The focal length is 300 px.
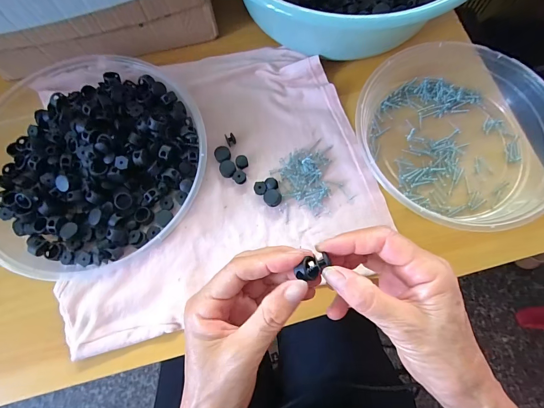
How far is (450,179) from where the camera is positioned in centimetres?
31.8

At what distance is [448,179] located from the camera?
318 millimetres

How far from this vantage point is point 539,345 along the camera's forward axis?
0.758 metres

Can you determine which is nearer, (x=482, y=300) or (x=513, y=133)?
(x=513, y=133)

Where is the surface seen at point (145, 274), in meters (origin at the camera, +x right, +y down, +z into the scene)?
(-0.126, 0.069, 0.298)

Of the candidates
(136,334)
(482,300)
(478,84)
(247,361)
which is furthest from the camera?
(482,300)

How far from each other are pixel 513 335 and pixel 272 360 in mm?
688

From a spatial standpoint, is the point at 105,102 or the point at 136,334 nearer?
the point at 136,334

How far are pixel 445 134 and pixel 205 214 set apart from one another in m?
0.275

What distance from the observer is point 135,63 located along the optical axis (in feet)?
1.079

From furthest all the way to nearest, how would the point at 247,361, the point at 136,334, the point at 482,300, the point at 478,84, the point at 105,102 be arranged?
the point at 482,300
the point at 478,84
the point at 105,102
the point at 136,334
the point at 247,361

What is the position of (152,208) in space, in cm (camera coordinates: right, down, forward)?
(-12.5, 0.5, 31.5)

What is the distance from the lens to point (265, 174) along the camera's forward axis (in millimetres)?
326

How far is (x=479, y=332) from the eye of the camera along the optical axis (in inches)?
29.94

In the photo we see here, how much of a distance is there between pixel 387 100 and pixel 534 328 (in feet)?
2.602

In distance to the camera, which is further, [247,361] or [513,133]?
[513,133]

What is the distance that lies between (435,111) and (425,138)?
3.8 centimetres

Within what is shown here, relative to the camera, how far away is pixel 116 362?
286 mm

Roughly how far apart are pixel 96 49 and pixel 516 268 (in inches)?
40.88

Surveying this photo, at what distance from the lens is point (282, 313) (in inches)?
7.67

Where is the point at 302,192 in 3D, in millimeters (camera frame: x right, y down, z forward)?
(32, -12, 314)

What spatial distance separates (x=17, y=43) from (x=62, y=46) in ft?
0.137

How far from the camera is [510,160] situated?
0.326 metres
